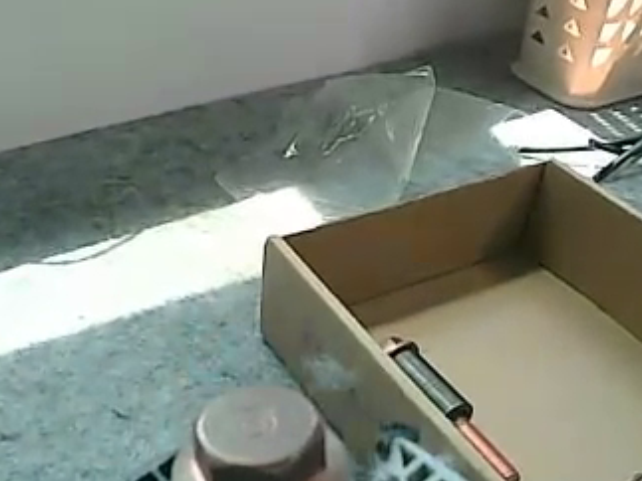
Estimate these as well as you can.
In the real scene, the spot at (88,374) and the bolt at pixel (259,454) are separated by 27.1 cm, point to point.
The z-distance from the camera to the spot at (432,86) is 50.8 cm.
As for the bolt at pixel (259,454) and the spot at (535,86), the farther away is the spot at (535,86).
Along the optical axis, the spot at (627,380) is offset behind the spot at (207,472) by 27.6 cm.
